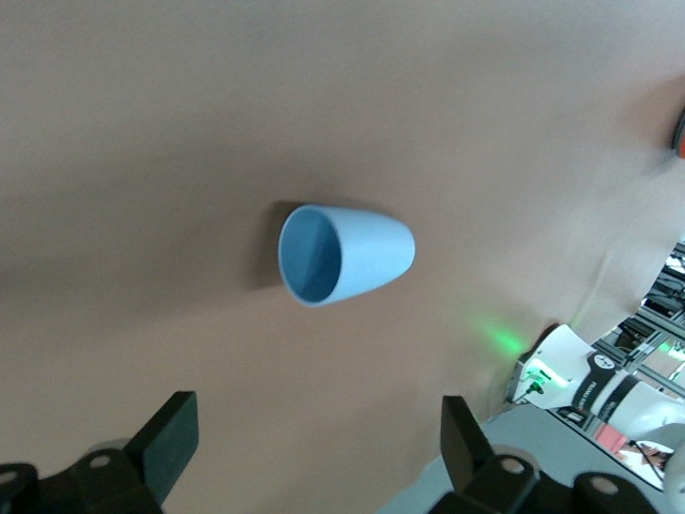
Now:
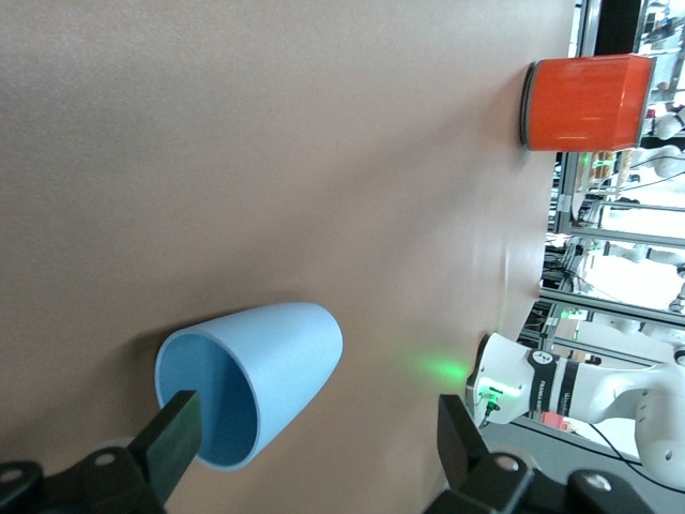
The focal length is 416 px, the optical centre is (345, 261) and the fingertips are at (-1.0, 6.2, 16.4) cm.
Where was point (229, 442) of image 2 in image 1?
[315, 287]
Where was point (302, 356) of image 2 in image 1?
[381, 253]
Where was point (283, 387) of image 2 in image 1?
[360, 268]
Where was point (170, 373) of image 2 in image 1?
[292, 232]
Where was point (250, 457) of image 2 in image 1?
[324, 303]
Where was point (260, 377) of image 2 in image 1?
[349, 253]
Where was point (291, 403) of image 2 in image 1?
[363, 281]
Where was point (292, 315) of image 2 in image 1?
[384, 224]
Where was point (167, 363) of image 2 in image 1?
[292, 225]
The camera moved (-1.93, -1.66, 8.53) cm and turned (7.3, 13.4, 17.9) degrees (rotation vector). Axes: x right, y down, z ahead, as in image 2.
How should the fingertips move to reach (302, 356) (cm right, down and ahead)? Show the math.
Match in image 1: (381, 253)
Lens distortion: small
Without the rotation = (381, 253) rotated by (-7.3, -13.4, -17.9) degrees = (289, 310)
Disparity in y = 310 − 356 = -46 px
Pixels from centre = 310 − 261 = 49 px
Depth = (focal length × move down − pixels from centre × move ahead) / disparity = (416 × (-1.66) − 49 × 8.53) / (-46) = (-690.56 − 417.97) / (-46) = -1108.53 / (-46) = 24.1 cm
Right of the camera = (x − centre x) × depth / focal length = (302 − 345) × 24.1 / 416 = -2.5 cm
Down from the camera = (y − centre y) × depth / focal length = (356 − 261) × 24.1 / 416 = 5.5 cm
From the fingertips = (right, down, depth) − fingertips = (-2.5, 5.5, 24.1) − (-1.0, 6.2, 16.4) = (-1.5, -0.7, 7.7) cm
Between the fingers? no
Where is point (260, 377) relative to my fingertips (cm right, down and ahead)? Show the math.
Match in image 1: (349, 253)
Lens distortion: small
Without the rotation = (349, 253) rotated by (-7.3, -13.4, -17.9) degrees = (257, 321)
Disparity in y = 321 − 377 = -56 px
Pixels from centre = 321 − 261 = 60 px
Depth = (focal length × move down − pixels from centre × move ahead) / disparity = (416 × (-1.66) − 60 × 8.53) / (-56) = (-690.56 − 511.8) / (-56) = -1202.36 / (-56) = 21.5 cm
Right of the camera = (x − centre x) × depth / focal length = (260 − 345) × 21.5 / 416 = -4.4 cm
Down from the camera = (y − centre y) × depth / focal length = (377 − 261) × 21.5 / 416 = 6.0 cm
From the fingertips = (right, down, depth) − fingertips = (-4.4, 6.0, 21.5) − (-1.0, 6.2, 16.4) = (-3.4, -0.2, 5.1) cm
Between the fingers? no
